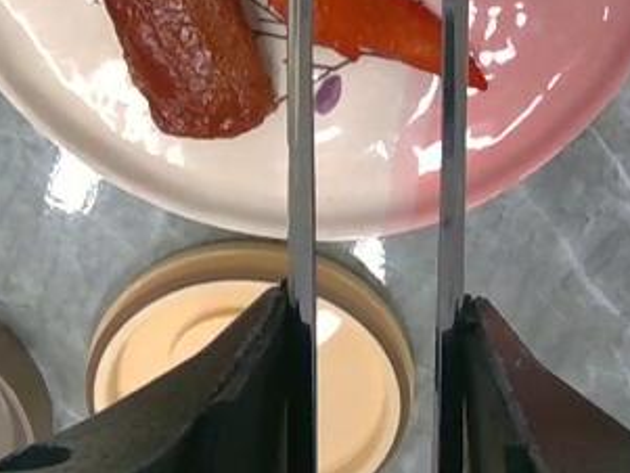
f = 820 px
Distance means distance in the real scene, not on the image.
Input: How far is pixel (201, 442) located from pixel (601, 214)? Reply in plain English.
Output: approx 8.5 in
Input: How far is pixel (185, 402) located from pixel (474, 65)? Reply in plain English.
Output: approx 6.7 in
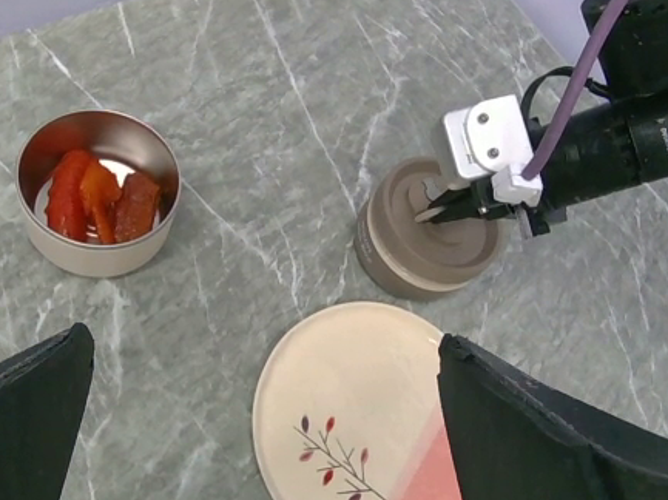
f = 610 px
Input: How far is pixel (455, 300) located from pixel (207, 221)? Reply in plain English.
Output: approx 9.5 in
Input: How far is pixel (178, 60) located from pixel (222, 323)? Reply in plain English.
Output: approx 10.4 in
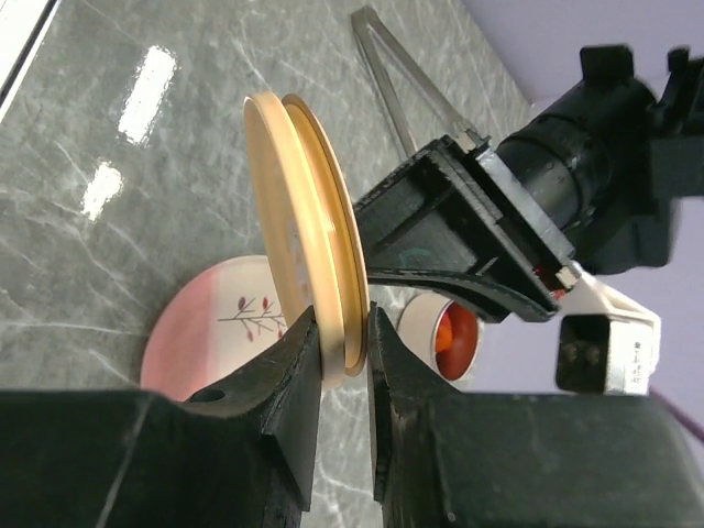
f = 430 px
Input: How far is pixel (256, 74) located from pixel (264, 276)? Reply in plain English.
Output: approx 7.7 in
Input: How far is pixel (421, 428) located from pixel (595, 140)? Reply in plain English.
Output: approx 9.1 in
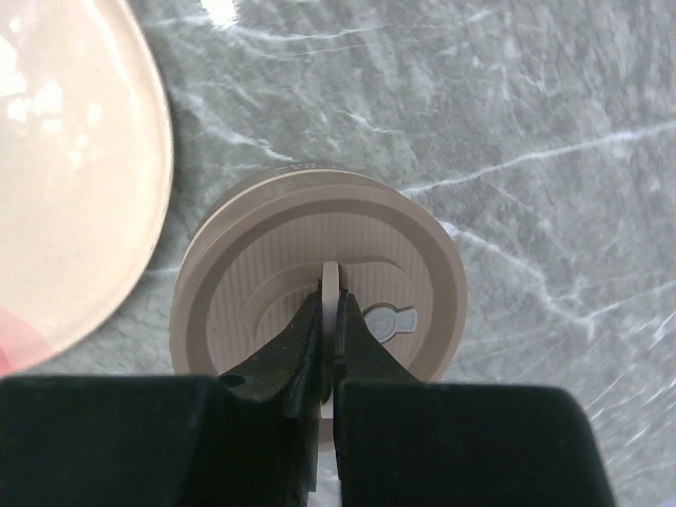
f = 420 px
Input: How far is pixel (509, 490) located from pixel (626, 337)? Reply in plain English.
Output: approx 13.1 in
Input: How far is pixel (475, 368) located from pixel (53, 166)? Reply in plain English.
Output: approx 10.0 in
